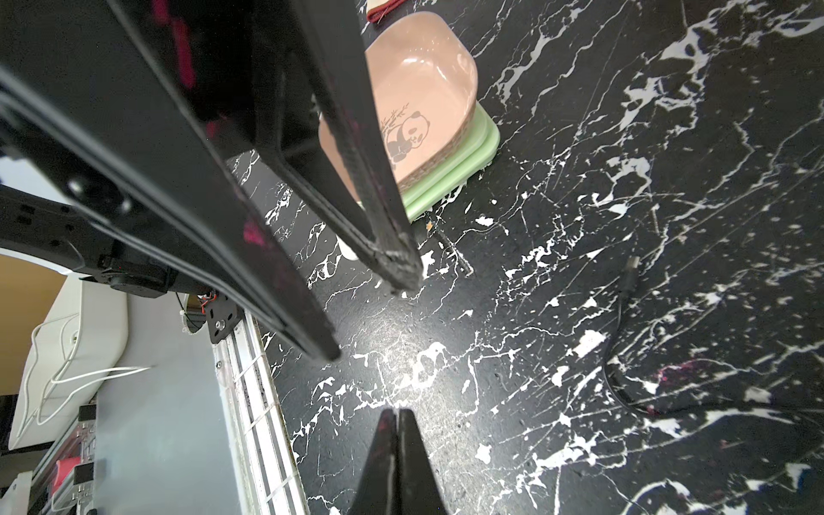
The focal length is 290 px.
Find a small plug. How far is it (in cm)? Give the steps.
Position in the image: (628, 283)
Opposite edges: (624, 299), (635, 256)
Apparent size = √((635 - 624)² + (299 - 256)²) = 44 px
Real size ≈ 2.8 cm
Depth = focal length × real size / apparent size = 290 × 2.8 / 44 = 18.5 cm
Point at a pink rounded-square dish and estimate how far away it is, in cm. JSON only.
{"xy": [419, 59], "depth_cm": 26.0}
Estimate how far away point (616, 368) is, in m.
0.181
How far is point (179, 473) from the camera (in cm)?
40.5
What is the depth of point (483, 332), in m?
0.228
